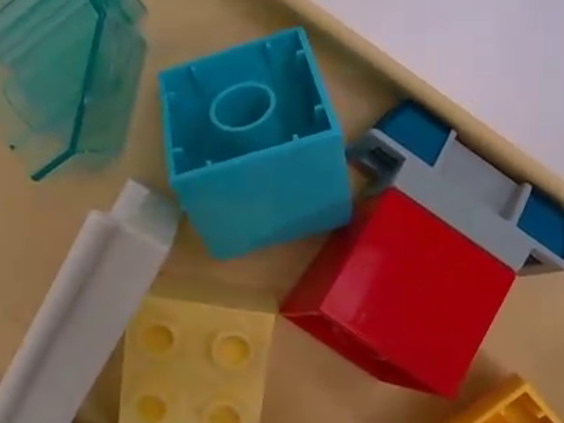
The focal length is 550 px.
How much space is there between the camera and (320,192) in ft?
0.357

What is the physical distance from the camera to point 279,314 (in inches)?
5.16

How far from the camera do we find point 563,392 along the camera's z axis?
13.9 cm

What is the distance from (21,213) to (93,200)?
0.019 meters

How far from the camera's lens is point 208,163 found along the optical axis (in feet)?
0.350

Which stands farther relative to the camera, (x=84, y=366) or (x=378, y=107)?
(x=378, y=107)

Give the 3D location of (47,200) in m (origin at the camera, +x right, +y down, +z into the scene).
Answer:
(-0.058, -0.003, 0.131)

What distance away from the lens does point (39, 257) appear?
0.133m

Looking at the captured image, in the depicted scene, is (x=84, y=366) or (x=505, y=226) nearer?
(x=84, y=366)

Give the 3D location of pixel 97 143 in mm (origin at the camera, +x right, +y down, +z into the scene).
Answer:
(-38, -14, 112)

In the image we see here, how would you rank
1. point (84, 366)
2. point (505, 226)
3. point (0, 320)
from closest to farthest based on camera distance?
1. point (84, 366)
2. point (505, 226)
3. point (0, 320)

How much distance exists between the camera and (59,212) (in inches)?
5.18

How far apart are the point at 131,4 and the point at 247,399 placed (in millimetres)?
87

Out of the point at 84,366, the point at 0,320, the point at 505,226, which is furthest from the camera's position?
the point at 0,320

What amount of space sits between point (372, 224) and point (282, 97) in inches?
1.24

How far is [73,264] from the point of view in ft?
0.300

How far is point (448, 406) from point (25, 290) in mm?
112

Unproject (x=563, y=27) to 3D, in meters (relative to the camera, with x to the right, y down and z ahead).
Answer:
(0.061, -0.040, 0.128)

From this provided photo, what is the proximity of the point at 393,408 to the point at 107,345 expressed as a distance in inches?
3.16

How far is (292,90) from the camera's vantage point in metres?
0.114

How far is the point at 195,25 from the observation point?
126mm

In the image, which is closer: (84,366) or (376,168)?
(84,366)
